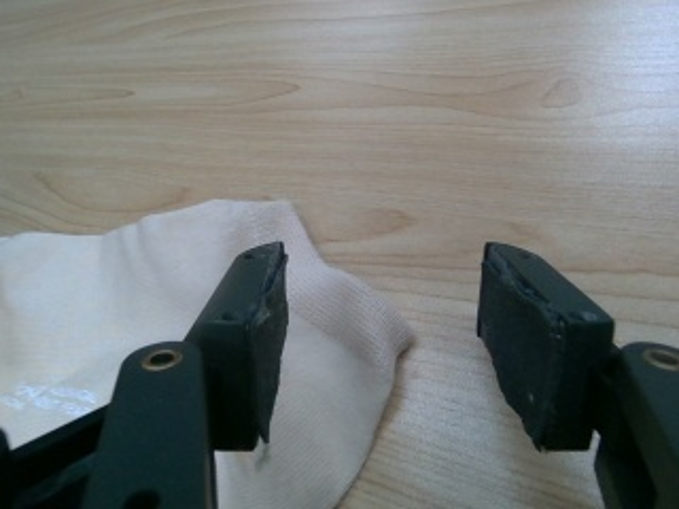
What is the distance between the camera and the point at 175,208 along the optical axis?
0.590ft

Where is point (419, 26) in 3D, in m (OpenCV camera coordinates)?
(0.034, -0.098, 0.198)

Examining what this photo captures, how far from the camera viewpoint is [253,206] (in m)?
0.164

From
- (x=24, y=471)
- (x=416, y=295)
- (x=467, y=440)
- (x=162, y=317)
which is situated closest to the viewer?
(x=24, y=471)

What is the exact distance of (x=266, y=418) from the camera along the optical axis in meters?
0.079

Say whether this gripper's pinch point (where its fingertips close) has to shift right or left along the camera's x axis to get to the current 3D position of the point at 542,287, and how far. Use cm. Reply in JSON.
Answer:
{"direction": "right", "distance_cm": 2.4}

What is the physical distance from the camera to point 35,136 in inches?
9.61

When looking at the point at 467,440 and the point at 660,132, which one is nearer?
the point at 467,440

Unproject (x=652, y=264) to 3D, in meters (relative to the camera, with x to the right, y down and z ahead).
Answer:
(0.079, 0.002, 0.114)

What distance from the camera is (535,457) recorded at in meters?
0.099

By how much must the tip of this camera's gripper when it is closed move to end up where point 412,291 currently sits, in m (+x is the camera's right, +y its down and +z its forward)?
(0.010, 0.002, 0.018)

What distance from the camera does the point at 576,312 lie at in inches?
2.80

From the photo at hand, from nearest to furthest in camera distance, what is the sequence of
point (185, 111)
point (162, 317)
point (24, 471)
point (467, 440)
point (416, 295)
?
1. point (24, 471)
2. point (467, 440)
3. point (416, 295)
4. point (162, 317)
5. point (185, 111)

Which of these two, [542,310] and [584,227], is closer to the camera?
[542,310]

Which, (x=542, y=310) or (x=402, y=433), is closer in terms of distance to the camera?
(x=542, y=310)

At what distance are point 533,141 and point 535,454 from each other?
95mm

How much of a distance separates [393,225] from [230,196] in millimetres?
66

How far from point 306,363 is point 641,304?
0.282 feet

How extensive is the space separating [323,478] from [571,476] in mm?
55

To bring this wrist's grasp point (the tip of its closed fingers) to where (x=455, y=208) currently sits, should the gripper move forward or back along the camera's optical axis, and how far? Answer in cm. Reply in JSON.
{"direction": "forward", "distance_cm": 2.9}

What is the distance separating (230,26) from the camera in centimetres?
24.6

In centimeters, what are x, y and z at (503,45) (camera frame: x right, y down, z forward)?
(6.3, -8.0, 17.5)

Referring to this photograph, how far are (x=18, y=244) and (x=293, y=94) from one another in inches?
5.23

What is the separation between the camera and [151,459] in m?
0.051

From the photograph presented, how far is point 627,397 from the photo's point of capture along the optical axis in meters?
0.064

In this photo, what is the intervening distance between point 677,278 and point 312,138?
0.412 feet

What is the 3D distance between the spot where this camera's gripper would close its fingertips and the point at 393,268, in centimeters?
2.5
